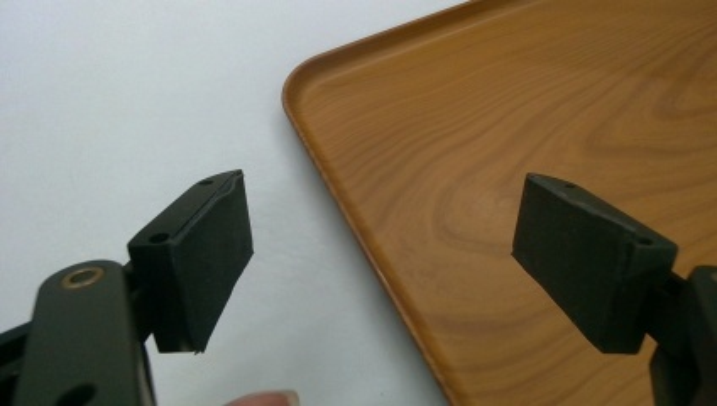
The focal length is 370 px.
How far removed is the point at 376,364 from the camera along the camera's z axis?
5.69 inches

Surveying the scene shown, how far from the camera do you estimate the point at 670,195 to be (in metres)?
0.17

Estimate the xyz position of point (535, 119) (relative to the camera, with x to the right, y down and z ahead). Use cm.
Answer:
(9.6, -4.6, 19.8)

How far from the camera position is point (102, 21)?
26.6cm

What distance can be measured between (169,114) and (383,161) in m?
0.13

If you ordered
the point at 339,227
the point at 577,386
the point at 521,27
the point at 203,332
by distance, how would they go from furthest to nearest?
1. the point at 521,27
2. the point at 339,227
3. the point at 577,386
4. the point at 203,332

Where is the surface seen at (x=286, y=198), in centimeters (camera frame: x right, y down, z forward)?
(-3.6, -0.2, 18.4)

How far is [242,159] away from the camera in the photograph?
0.20 metres

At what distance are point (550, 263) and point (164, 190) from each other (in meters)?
0.18

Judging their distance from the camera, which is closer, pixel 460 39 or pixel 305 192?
pixel 305 192

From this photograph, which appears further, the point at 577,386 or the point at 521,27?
the point at 521,27

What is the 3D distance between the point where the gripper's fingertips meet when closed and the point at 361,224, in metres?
0.07

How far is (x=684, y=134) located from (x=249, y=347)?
0.775ft

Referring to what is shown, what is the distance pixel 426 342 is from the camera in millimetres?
144

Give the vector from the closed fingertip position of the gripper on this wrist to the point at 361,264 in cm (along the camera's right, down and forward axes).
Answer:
(-0.4, 3.2, 5.8)

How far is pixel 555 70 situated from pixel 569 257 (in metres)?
0.17

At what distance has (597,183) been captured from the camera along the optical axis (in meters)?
0.18

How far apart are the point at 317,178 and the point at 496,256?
0.308 feet

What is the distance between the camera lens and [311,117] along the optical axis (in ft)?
0.68

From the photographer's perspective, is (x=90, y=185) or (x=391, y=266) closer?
(x=391, y=266)

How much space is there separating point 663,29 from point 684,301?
0.25m

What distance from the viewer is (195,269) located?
7.7cm

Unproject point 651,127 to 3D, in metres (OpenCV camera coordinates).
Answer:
(0.155, -0.040, 0.192)

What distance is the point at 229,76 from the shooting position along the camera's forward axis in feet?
0.76

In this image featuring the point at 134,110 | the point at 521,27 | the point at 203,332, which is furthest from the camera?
the point at 521,27

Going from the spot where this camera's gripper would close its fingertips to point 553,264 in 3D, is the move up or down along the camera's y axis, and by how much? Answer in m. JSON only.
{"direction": "down", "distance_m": 0.020}

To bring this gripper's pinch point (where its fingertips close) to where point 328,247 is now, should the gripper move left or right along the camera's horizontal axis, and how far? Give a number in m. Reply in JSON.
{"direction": "left", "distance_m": 0.018}
